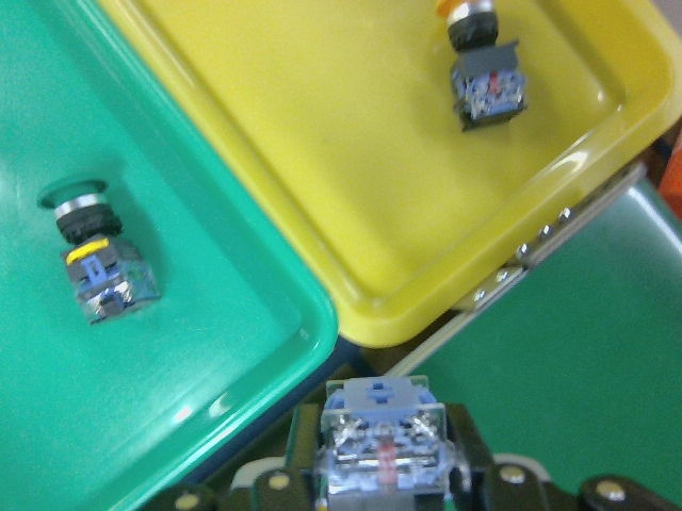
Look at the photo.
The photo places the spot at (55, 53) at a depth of 30 centimeters.
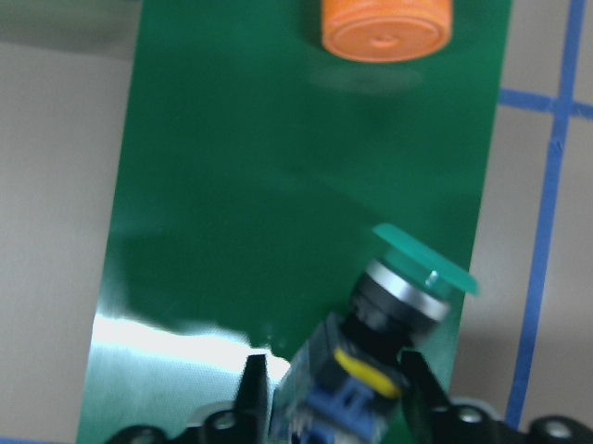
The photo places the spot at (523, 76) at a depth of 26 centimeters.
